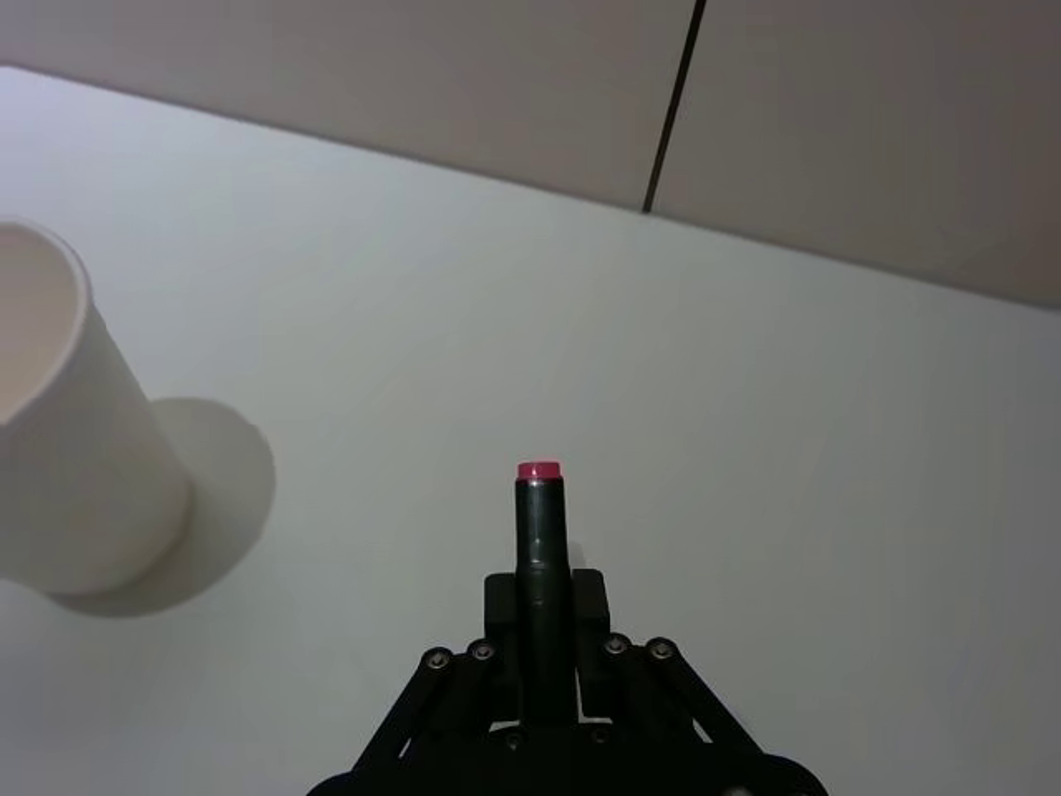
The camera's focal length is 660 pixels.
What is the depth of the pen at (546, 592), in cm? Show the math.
Real span: about 1.3 cm
Edge pixels: (517, 594), (570, 592)
Span in the image = sqrt((570 - 517)^2 + (594 - 592)^2) = 53 px
Distance from the camera = focal length * real span / span in the image = 660 * 1.3 / 53 = 16.2 cm
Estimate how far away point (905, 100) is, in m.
0.286
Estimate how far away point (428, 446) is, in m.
0.289
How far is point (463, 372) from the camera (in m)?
0.310
